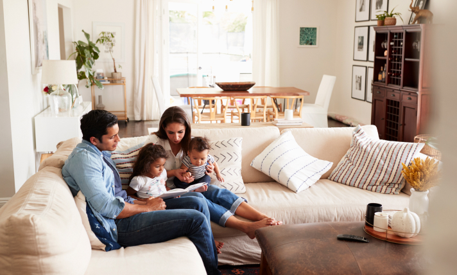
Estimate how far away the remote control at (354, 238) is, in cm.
199.7
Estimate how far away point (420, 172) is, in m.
2.184
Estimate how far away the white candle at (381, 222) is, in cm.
206.4
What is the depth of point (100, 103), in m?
7.516
